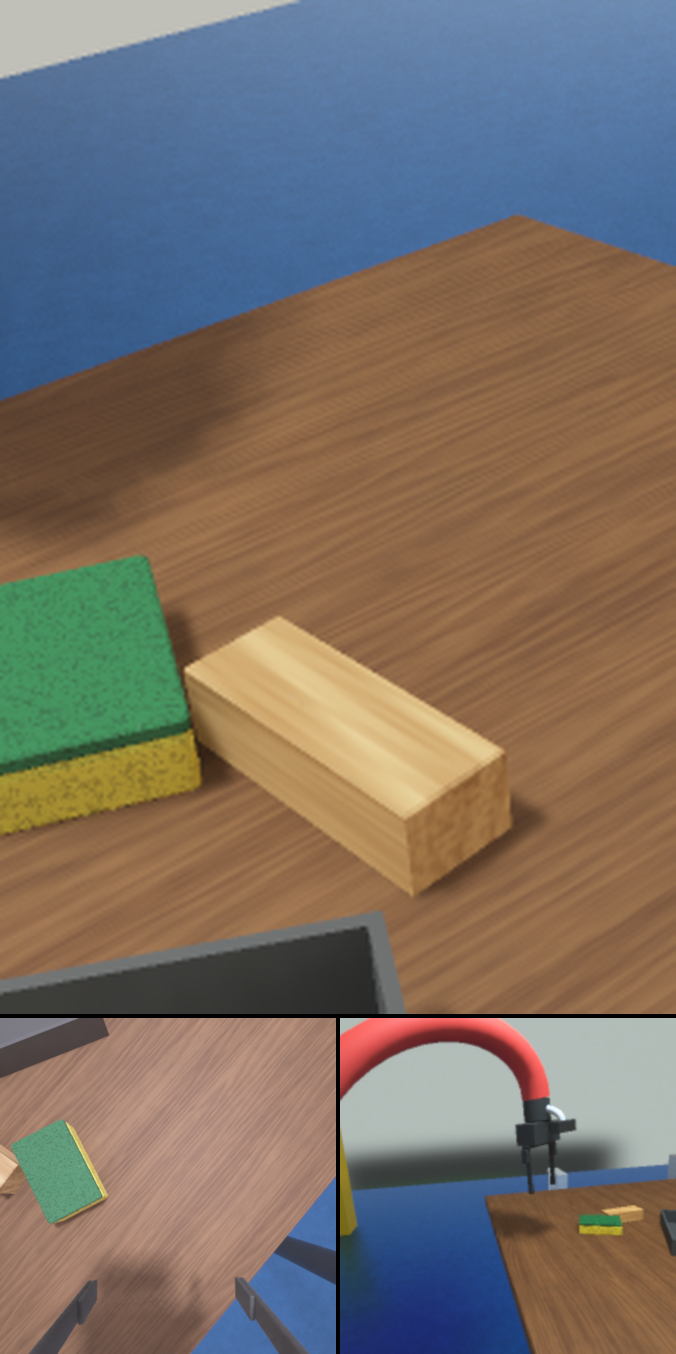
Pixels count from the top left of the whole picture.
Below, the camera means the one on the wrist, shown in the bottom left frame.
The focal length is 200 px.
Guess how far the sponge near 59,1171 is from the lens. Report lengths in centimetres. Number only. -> 21.4
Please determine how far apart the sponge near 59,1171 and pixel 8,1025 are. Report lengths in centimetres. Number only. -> 20.0
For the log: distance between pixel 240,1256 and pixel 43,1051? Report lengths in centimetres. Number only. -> 32.8
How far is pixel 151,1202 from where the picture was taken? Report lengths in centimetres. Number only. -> 23.9
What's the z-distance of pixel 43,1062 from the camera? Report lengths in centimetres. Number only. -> 24.9
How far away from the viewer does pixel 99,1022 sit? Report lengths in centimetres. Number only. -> 23.0
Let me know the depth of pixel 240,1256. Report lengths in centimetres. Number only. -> 23.6
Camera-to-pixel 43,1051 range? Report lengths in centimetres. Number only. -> 23.6
